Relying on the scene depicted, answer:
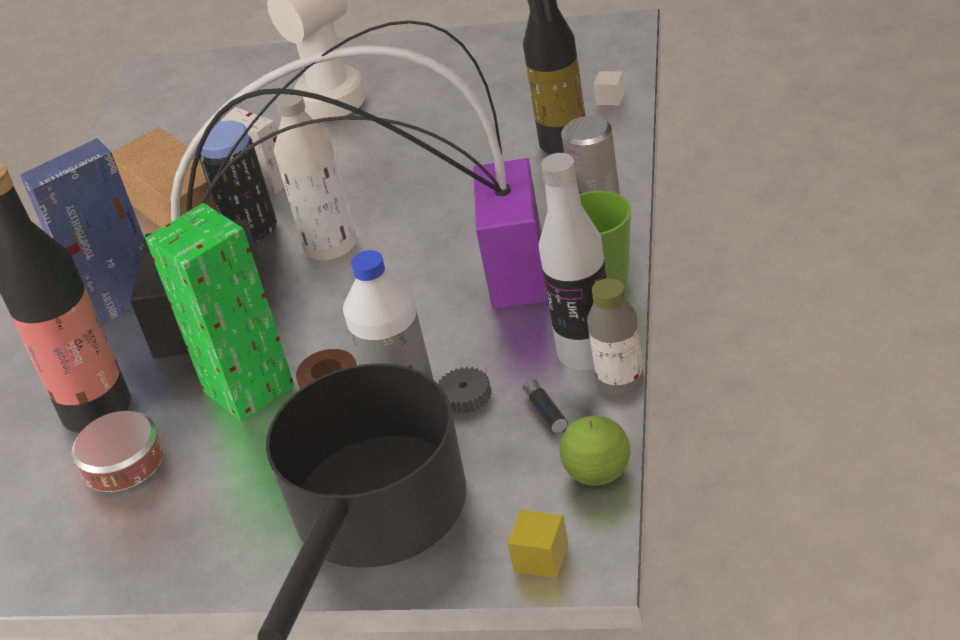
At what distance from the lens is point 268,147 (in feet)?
5.918

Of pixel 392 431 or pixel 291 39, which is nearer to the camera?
pixel 392 431

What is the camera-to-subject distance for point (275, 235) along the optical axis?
69.86 inches

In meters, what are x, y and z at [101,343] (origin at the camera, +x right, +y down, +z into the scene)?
(-0.380, 0.024, 1.526)

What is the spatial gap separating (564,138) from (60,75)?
2.279 m

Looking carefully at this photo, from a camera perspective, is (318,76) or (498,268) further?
(318,76)

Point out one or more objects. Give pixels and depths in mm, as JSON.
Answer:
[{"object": "battery", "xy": [545, 406], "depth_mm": 1458}]

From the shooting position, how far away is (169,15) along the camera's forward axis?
12.179ft

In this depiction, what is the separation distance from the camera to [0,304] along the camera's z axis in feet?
5.770

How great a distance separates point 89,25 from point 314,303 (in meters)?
2.326

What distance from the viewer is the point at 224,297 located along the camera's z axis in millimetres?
1455

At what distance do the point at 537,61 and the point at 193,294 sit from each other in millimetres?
521

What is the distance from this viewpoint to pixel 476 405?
149.4 cm

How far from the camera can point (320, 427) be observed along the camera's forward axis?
1.449 m

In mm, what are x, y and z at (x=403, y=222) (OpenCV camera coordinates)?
(-88, -112, 1753)

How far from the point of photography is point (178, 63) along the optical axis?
2.126 metres

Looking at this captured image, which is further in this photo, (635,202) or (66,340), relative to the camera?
(635,202)

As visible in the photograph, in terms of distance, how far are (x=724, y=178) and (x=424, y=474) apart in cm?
165.7
